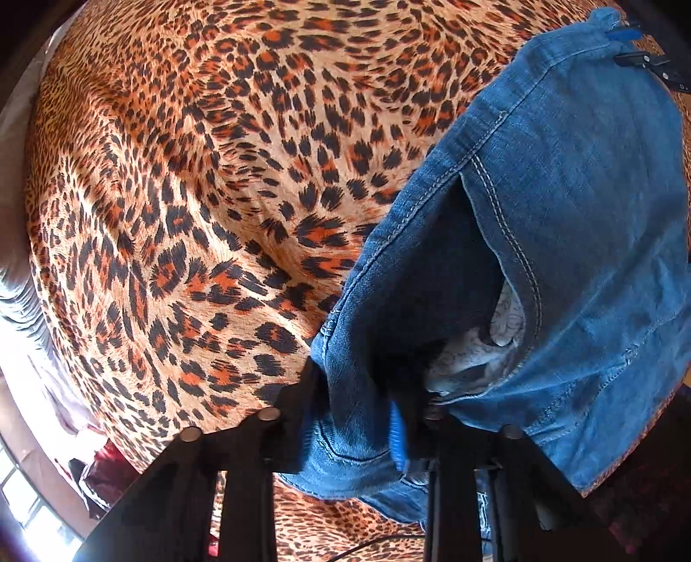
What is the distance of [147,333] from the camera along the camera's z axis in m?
0.09

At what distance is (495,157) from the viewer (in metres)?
0.07

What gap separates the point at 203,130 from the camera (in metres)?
0.07

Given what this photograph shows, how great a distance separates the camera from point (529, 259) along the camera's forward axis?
2.90 inches

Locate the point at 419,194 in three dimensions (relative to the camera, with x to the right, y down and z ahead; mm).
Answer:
(20, -29, 71)

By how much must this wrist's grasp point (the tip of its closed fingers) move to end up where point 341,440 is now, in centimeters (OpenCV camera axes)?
(-0.2, 1.7, -4.6)

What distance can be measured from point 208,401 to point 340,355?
64mm

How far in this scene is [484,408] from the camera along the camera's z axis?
9.5cm

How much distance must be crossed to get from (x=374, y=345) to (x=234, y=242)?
2.21 inches

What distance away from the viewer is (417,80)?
0.217 ft

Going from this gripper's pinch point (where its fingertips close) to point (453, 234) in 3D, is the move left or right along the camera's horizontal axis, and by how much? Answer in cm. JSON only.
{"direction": "right", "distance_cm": 3.3}

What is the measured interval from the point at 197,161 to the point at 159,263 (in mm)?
40

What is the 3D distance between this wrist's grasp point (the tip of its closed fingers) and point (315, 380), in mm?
48

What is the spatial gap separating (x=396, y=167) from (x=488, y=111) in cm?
4.1

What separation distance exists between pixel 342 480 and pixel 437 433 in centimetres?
5.0

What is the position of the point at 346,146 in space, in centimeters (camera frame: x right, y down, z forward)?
(-0.1, -4.5, 7.2)

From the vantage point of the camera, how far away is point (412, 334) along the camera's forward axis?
0.09 metres

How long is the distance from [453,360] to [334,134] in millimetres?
86

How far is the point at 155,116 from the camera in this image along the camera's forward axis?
65mm

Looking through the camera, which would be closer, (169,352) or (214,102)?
(214,102)

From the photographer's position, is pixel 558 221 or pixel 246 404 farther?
pixel 246 404

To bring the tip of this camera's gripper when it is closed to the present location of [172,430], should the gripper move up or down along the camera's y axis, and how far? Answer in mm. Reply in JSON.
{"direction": "down", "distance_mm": 34}

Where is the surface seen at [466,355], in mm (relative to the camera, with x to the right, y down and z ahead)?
(43, 22, 87)

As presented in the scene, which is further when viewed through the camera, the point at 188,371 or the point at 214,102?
the point at 188,371

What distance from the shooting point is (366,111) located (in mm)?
69
